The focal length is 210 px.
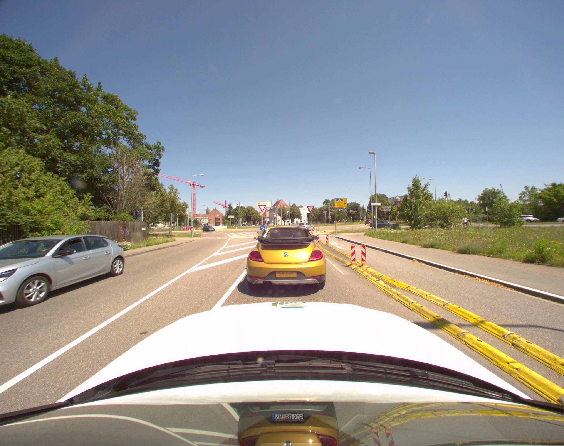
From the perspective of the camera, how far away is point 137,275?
22.6 feet

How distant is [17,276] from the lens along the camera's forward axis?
4488mm

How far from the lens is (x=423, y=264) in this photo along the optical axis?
7327mm

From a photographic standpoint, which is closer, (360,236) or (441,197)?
(360,236)

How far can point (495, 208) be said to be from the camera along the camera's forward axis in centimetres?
2386

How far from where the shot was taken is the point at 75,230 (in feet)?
36.5

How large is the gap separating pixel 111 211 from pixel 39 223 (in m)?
7.64

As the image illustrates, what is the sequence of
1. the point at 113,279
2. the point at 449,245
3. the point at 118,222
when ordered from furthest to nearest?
the point at 118,222, the point at 449,245, the point at 113,279

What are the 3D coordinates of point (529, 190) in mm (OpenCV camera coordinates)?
(54420, -6979, 47062)

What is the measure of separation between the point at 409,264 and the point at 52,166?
2212 centimetres

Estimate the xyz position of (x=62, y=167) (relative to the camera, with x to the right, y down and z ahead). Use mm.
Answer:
(-14722, -3558, 13936)

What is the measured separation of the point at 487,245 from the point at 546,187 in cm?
5804

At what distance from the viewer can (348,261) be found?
7.79 metres

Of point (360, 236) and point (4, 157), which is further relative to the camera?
point (360, 236)

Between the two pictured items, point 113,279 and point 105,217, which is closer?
point 113,279

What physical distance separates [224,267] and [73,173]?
53.8 feet

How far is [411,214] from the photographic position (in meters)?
23.1

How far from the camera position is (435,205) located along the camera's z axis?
2301cm

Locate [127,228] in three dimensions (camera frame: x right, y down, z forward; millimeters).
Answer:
(-12031, 517, 16018)

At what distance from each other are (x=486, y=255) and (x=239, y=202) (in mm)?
67759

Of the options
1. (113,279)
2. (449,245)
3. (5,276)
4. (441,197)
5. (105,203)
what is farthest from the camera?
(441,197)

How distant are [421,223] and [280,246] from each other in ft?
76.7

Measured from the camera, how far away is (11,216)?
8.58m
